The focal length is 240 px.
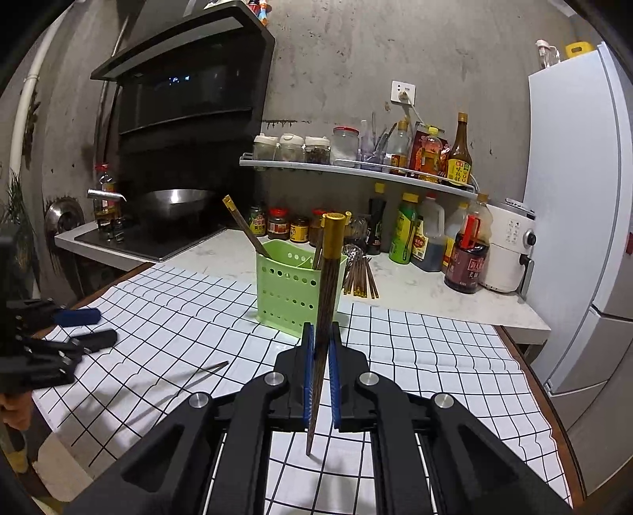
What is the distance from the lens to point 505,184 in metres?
0.705

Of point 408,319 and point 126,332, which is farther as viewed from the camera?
point 408,319

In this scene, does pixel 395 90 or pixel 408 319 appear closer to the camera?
pixel 408 319

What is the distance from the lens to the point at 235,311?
0.448 meters

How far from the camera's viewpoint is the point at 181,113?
0.760m

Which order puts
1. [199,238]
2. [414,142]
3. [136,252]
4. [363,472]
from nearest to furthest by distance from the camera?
1. [363,472]
2. [136,252]
3. [414,142]
4. [199,238]

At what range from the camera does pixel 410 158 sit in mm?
719

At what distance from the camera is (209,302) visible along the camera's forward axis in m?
0.455

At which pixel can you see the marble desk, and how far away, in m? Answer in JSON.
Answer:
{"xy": [415, 285], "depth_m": 0.655}

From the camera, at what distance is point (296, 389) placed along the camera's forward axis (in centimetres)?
7.7

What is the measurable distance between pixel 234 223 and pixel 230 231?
0.038m

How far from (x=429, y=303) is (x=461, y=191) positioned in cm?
38.3

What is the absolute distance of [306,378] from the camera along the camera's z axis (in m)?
0.082

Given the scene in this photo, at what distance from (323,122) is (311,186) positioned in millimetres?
252

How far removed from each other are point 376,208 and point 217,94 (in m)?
0.774

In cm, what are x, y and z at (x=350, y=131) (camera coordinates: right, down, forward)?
(9.7, -44.5, 68.5)

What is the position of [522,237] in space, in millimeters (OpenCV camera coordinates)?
(637, -106, 563)

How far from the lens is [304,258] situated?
1.451ft
